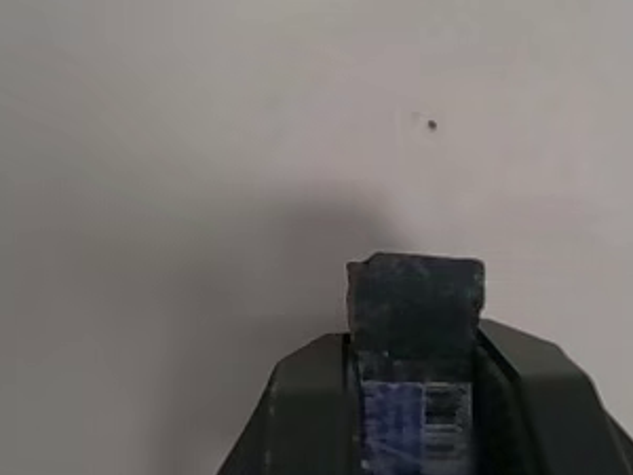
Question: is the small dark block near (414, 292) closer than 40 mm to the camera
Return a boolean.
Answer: False

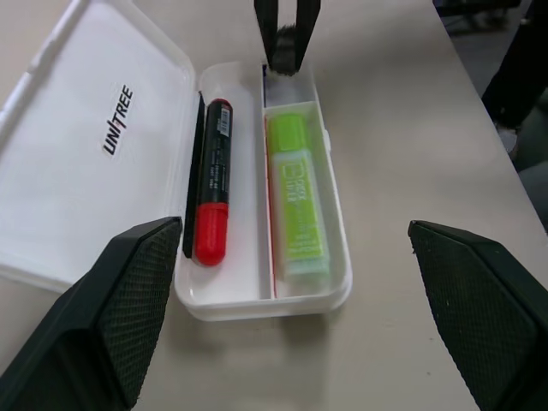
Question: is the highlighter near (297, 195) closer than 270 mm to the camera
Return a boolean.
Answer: True

